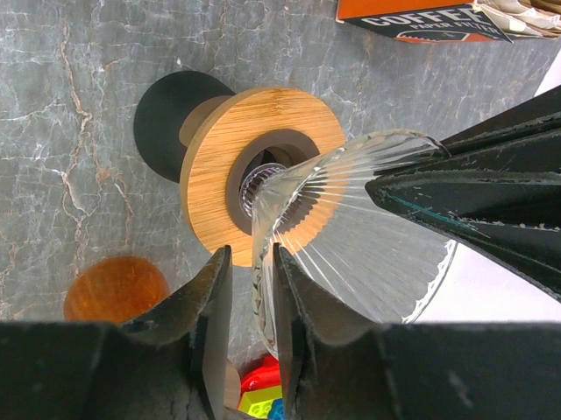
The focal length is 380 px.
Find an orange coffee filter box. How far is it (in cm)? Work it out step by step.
Position in the image: (414, 21)
Edges: (340, 21), (491, 21)
Size in the image = 491 - 340 = 151 px
True size ≈ 12.9 cm
Distance = focal length * true size / size in the image = 380 * 12.9 / 151 = 32.5 cm
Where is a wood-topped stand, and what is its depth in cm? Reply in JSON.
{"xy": [212, 133], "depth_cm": 17.4}
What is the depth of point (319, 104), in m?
0.20
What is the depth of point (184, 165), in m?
0.18
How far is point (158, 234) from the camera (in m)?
0.34
